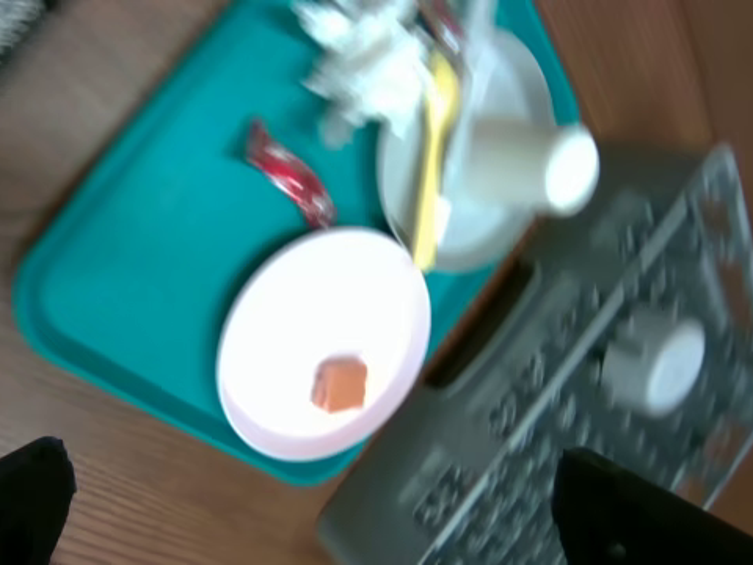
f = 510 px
Where is the plate at (334, 300) vertically in the frame compared to the red packet, up or down?
Options: up | down
down
Is the width of the plate at (334, 300) shorter than 10 centimeters?
Options: Yes | No
No
